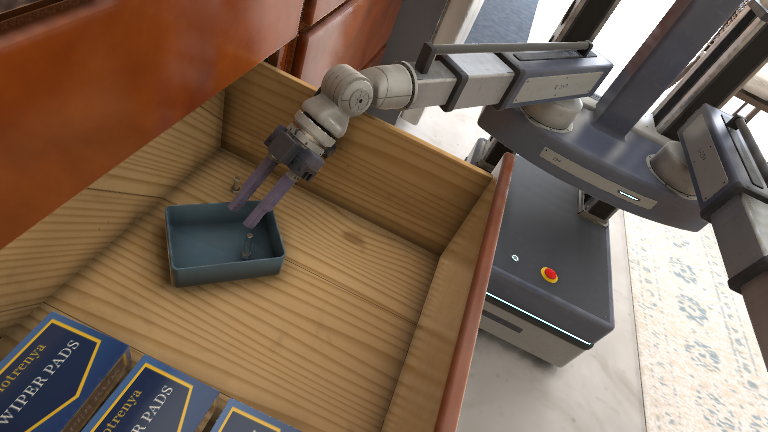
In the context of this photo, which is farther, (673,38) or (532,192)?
(532,192)

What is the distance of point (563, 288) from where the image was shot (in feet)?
3.829

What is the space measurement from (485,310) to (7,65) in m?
1.126

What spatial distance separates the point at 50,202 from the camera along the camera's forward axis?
0.386 metres

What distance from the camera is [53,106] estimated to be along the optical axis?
1.123 feet

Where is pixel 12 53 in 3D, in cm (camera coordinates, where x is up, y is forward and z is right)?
(10.4, 29.2, -23.8)

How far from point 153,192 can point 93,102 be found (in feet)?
1.204

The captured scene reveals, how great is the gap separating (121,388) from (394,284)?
425mm

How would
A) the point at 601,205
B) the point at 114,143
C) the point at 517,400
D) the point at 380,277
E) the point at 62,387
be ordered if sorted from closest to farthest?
the point at 114,143 < the point at 62,387 < the point at 380,277 < the point at 517,400 < the point at 601,205

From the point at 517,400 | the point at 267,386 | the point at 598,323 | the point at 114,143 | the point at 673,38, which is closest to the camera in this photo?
the point at 114,143

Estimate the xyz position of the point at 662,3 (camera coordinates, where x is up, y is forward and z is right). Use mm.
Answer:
(2415, 5188, 3165)

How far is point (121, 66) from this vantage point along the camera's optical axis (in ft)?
1.280

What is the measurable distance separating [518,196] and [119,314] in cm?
109.0

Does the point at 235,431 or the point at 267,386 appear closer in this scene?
the point at 235,431

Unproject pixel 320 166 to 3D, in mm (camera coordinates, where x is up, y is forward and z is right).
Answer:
(74, 679, -94)

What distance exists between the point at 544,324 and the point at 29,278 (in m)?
1.081

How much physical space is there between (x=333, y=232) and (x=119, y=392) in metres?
0.411

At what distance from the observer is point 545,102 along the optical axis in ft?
3.114

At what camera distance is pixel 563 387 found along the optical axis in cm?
128.4

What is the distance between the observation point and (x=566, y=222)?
1.360 m

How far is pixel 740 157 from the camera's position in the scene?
0.865 metres

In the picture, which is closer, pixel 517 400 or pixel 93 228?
pixel 93 228

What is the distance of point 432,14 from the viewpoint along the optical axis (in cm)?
145.7
